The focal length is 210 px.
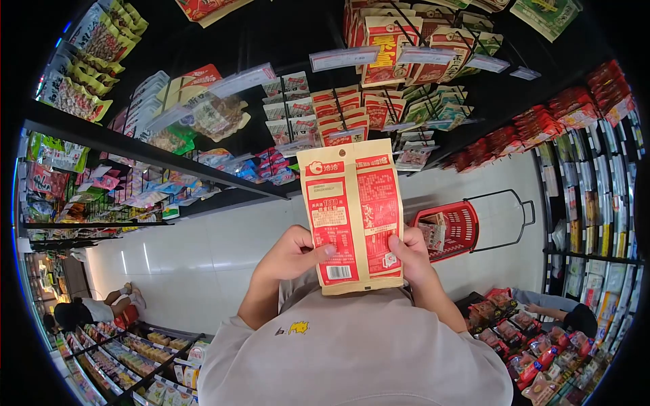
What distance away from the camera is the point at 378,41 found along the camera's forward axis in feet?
1.12

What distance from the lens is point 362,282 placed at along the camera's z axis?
315mm

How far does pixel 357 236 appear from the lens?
28.4 cm

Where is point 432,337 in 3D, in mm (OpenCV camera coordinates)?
(132, 175, 213)

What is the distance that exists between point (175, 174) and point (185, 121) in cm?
44.8

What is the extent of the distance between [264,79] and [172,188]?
880 mm

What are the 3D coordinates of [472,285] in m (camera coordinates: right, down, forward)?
(1.397, 0.799, 1.631)

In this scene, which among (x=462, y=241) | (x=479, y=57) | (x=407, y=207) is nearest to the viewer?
(x=479, y=57)

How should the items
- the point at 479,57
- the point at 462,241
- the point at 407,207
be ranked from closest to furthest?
the point at 479,57
the point at 462,241
the point at 407,207

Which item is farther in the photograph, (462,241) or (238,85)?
(462,241)

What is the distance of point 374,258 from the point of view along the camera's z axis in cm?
29.3

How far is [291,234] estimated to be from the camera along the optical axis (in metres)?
0.30

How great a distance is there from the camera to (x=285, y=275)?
0.979ft

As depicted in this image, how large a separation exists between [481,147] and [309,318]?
925mm

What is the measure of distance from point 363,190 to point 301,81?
0.64 metres

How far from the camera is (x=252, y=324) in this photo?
0.34 metres

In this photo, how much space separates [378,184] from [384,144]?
59 millimetres

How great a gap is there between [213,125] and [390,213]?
47.8 centimetres

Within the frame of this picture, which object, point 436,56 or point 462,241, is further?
point 462,241

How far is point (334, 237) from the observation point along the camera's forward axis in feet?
0.96

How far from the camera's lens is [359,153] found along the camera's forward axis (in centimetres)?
28.7

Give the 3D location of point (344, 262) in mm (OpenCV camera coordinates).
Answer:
(16, 82, 298)
